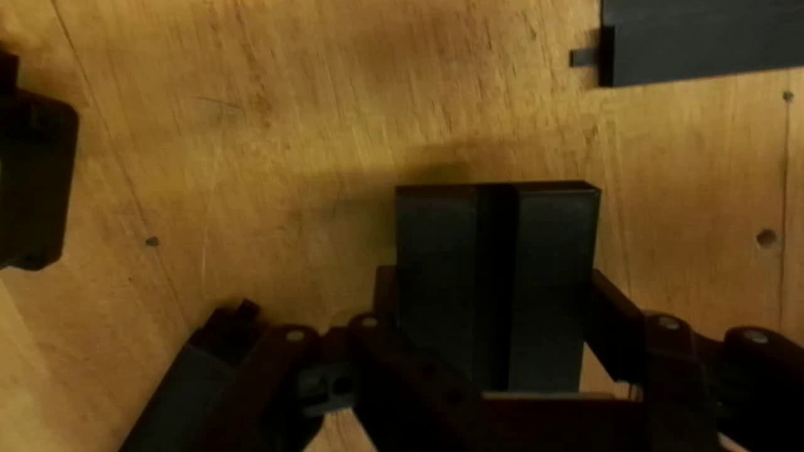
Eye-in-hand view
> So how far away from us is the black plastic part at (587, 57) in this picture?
Around 20.0 centimetres.
